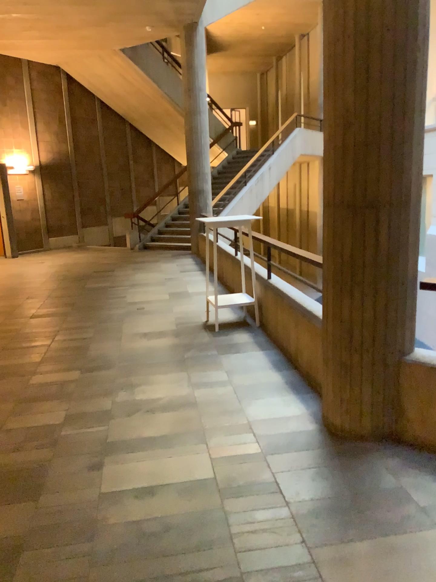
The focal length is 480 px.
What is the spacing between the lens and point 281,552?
2.01 metres

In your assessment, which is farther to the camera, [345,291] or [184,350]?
[184,350]

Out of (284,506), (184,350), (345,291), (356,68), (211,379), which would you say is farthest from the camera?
(184,350)

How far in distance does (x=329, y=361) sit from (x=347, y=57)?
1.72 m

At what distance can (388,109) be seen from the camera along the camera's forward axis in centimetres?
246

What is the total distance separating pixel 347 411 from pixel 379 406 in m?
0.18

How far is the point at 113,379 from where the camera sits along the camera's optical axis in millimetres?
3891

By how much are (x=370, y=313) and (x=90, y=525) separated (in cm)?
179

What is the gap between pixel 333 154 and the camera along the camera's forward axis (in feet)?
8.68

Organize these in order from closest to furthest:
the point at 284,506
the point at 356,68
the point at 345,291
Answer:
the point at 284,506, the point at 356,68, the point at 345,291

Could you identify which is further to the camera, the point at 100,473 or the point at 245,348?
the point at 245,348

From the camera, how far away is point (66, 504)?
2361 mm

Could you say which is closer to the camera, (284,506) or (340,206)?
(284,506)

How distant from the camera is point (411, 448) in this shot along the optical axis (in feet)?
9.04

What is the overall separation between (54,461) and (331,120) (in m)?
2.46

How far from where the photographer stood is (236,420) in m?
3.15

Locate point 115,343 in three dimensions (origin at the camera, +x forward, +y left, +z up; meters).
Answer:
(4.76, 1.00, -0.58)

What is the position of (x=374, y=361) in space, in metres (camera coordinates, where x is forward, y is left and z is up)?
(2.75, -0.90, -0.44)

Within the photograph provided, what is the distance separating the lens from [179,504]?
2.32m

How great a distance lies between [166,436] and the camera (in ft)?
9.78

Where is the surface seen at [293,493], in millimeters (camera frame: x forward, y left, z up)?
(2381, -376, -1034)

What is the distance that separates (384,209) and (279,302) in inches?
77.5

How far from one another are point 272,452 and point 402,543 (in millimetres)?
870
